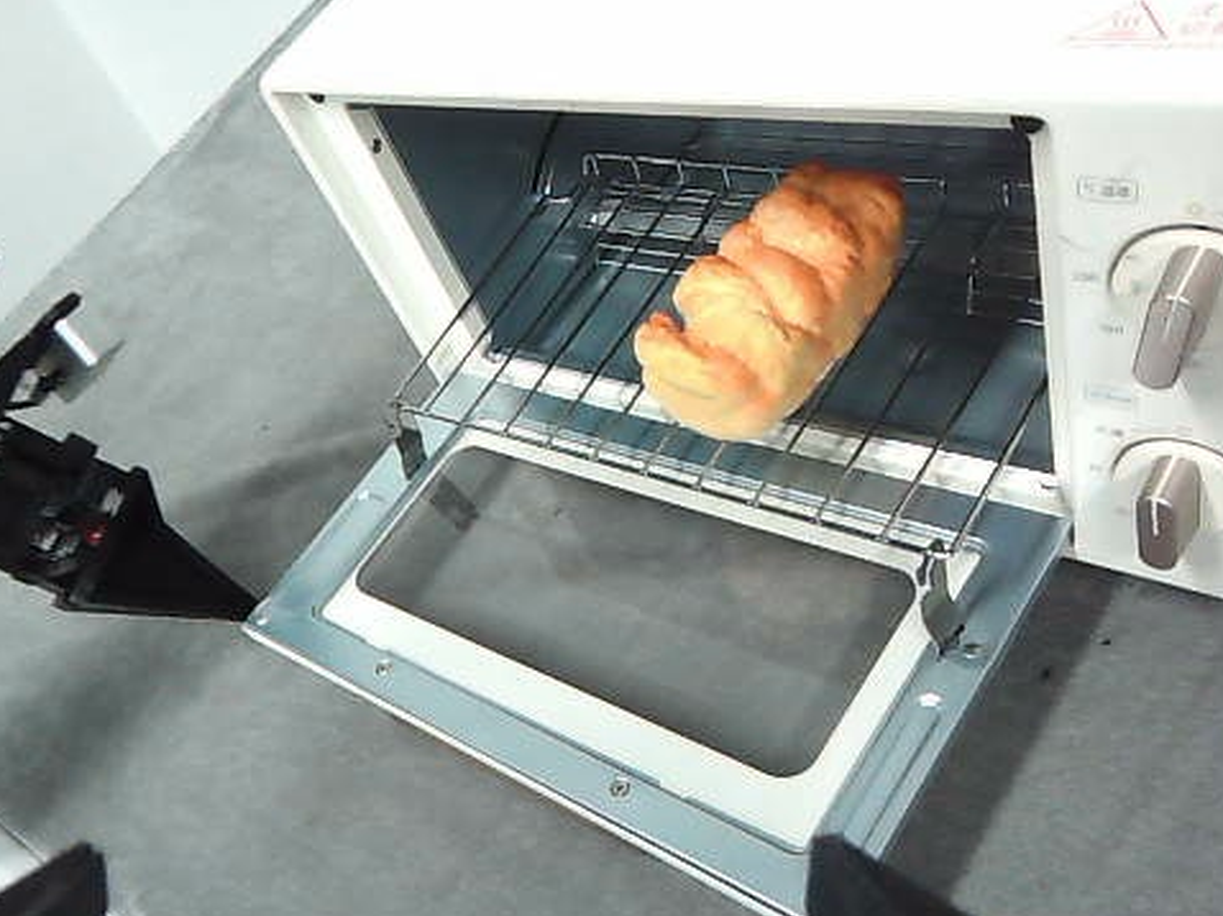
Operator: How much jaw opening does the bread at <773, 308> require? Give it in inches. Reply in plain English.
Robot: Edge to edge, the bread at <773, 308> spans 2.2 inches.
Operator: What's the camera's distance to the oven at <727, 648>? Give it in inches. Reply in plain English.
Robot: The camera is separated from the oven at <727, 648> by 17.9 inches.
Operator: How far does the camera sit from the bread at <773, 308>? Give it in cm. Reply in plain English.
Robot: The camera sees the bread at <773, 308> at a depth of 38.2 centimeters.
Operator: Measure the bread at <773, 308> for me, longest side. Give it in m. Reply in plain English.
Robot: The span of the bread at <773, 308> along its longest direction is 0.110 meters.
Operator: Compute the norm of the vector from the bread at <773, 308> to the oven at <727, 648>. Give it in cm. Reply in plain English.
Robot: From the bread at <773, 308> to the oven at <727, 648> it is 13.7 centimeters.
